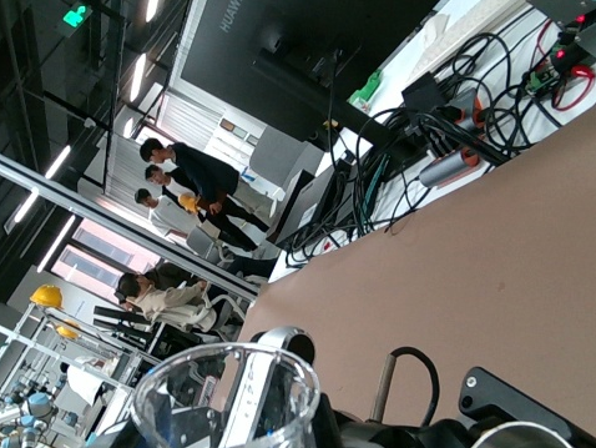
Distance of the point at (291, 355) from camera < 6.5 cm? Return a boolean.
false
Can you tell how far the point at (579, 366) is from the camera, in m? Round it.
0.36 m
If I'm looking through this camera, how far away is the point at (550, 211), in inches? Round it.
19 in
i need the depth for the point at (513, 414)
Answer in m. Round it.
0.20 m
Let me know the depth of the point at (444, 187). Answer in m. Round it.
0.72 m
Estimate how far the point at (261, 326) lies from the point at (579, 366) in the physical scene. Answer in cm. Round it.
86 cm
